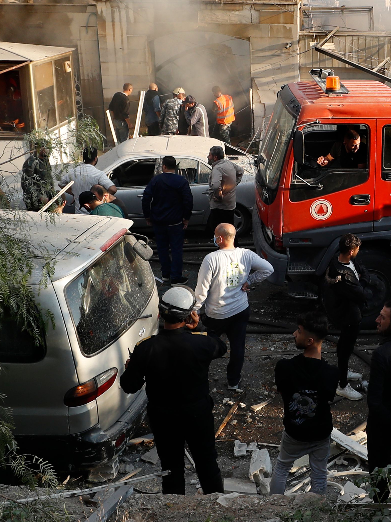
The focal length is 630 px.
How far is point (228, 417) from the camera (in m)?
5.344
